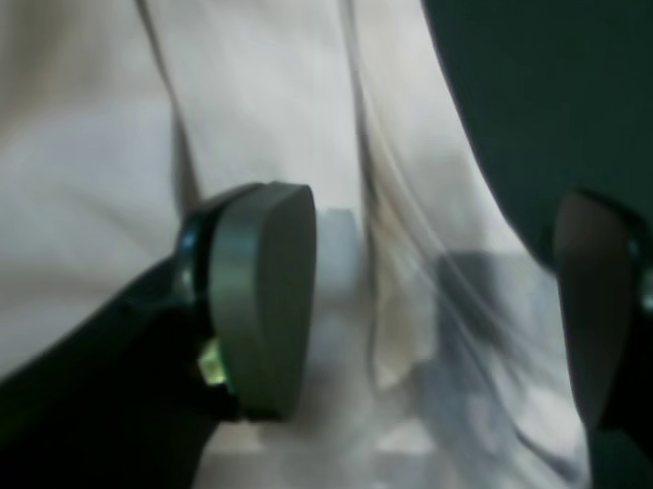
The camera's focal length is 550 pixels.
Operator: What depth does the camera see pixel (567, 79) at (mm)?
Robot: 153mm.
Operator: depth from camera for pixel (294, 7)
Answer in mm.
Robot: Looks like 160mm.
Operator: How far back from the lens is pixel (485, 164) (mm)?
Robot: 159mm.
